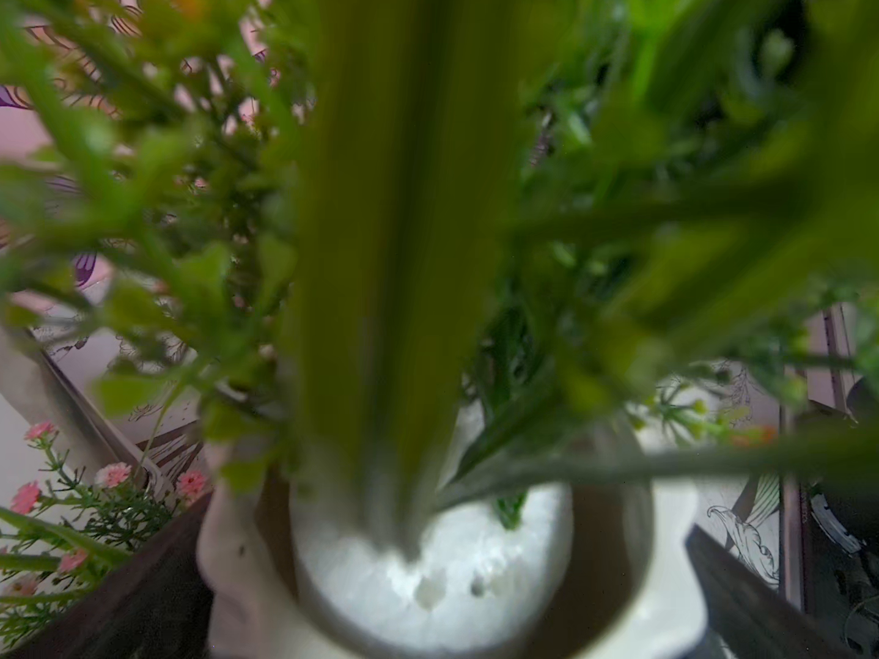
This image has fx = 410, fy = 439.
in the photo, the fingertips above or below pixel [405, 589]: above
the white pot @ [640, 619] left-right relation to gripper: right
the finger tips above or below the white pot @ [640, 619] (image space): above
